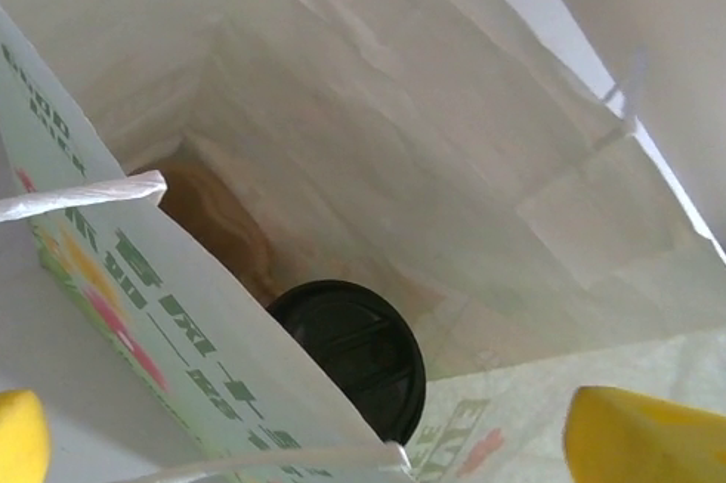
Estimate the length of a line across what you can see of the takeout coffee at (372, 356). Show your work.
True span ≈ 7.8 cm
Opposite edges: (308, 284), (422, 412)
Span in pixels = √((422 − 308)² + (412 − 284)²) = 171 px
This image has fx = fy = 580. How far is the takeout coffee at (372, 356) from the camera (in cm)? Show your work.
Depth = focal length × true span ÷ span in pixels = 580 × 7.8 ÷ 171 = 26.5 cm
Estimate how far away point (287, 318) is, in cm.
26.5
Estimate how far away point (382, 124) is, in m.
0.228
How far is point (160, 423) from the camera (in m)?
0.342
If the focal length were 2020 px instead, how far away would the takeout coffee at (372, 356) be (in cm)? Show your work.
Depth = focal length × true span ÷ span in pixels = 2020 × 7.8 ÷ 171 = 92.1 cm
